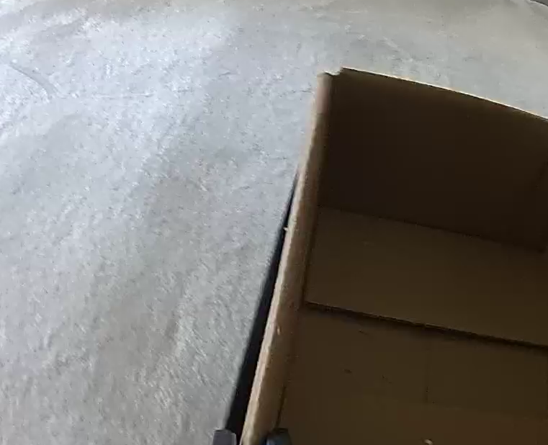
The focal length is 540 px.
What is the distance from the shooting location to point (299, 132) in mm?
395

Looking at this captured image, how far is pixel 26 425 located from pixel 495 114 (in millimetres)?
277

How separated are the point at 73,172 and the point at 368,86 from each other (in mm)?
229

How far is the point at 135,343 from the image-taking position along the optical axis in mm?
272

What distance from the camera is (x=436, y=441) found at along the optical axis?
0.691 ft

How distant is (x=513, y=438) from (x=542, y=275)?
0.10 m

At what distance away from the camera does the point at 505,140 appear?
237 millimetres

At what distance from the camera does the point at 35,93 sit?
450mm

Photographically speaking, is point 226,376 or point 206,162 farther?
point 206,162

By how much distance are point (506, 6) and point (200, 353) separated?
54.0cm

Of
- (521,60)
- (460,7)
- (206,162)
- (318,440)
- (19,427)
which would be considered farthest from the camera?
(460,7)

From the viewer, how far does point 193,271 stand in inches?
11.95

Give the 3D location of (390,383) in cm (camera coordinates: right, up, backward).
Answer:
(5.3, -7.1, -22.9)

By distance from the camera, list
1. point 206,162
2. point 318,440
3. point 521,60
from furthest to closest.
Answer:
point 521,60 > point 206,162 > point 318,440

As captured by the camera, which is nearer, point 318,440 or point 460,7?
point 318,440

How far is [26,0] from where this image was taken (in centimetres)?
60.8

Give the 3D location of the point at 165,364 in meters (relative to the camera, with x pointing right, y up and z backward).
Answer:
(-0.056, -0.072, -0.264)

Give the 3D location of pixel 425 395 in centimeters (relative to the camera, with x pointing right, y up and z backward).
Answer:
(6.9, -7.6, -22.6)

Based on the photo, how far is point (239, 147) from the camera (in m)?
0.38

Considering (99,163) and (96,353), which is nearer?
(96,353)

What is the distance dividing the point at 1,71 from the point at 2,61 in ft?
0.08

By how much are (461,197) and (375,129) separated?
6.0 centimetres

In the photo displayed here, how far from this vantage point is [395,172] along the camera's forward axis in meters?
0.27
